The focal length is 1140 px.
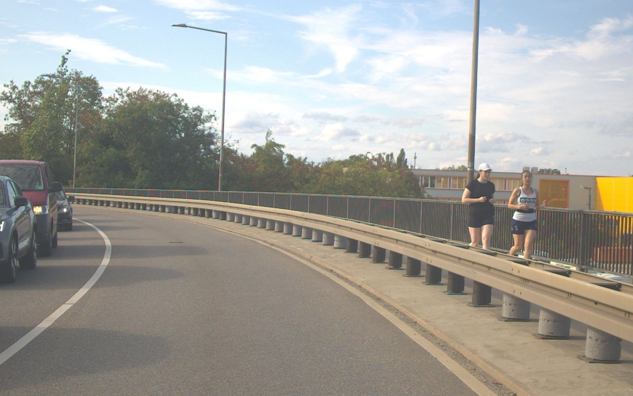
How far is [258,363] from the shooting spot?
9.63 meters

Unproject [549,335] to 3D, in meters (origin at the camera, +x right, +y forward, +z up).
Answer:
(2.10, 10.33, -1.23)

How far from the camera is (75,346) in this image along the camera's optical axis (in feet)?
34.7

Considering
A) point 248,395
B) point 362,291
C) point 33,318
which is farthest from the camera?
point 362,291

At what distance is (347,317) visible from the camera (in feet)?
42.1

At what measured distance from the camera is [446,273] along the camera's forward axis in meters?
15.3

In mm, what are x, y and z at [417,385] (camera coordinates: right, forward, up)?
(750, 8546, -1392)

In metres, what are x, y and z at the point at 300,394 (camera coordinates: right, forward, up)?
(-0.12, 8.26, -1.41)

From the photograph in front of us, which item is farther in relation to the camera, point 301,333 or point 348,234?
point 348,234

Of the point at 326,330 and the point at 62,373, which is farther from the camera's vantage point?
the point at 326,330

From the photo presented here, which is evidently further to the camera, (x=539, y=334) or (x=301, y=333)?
(x=301, y=333)

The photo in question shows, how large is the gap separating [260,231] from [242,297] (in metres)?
17.0

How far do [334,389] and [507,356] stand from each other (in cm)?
186

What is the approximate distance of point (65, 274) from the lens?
18312mm

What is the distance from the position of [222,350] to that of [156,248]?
585 inches

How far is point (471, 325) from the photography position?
11.5 metres

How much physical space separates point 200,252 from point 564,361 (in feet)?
49.8

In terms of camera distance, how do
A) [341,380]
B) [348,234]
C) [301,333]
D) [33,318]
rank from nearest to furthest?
[341,380] < [301,333] < [33,318] < [348,234]

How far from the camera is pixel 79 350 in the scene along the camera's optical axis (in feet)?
33.8

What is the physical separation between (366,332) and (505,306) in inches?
91.7

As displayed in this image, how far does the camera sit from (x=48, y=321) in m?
12.4

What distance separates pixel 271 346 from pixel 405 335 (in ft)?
4.80

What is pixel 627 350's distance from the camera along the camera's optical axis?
8.76 m
